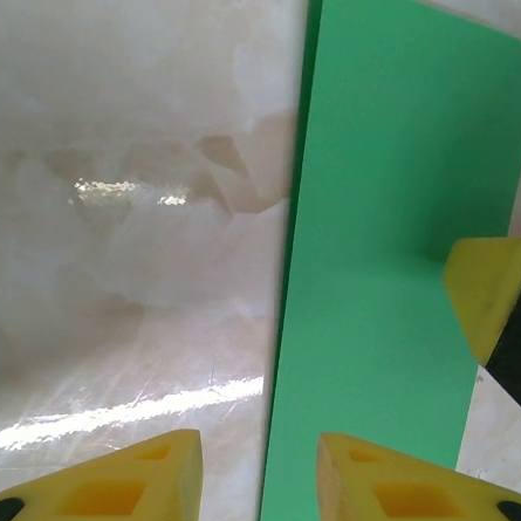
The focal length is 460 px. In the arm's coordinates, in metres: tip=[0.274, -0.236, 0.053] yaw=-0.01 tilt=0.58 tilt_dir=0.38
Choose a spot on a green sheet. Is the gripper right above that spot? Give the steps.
Green sheet: at (422, 102)
Spot straight below the gripper: (185, 379)
Offset right in the image ≈ 0.080 m
Offset up in the image ≈ 0.078 m
Image right, in the arm's axes = (cos(yaw), sin(yaw)) = (cos(-0.01), sin(-0.01)) = (1.000, -0.010)
Image up, in the arm's axes = (-sin(yaw), cos(yaw)) = (0.010, 1.000)
Move = offset right × image right + offset up × image up = 0.080 × (1.000, -0.010) + 0.078 × (0.010, 1.000) = (0.081, 0.077) m
Target = tip + move = (0.274, -0.236) + (0.081, 0.077) = (0.355, -0.159) m
Length of the move = √(0.081² + 0.077²) = 0.112 m
Lined up (within 0.02 m)? 0.112 ≥ 0.02, so no
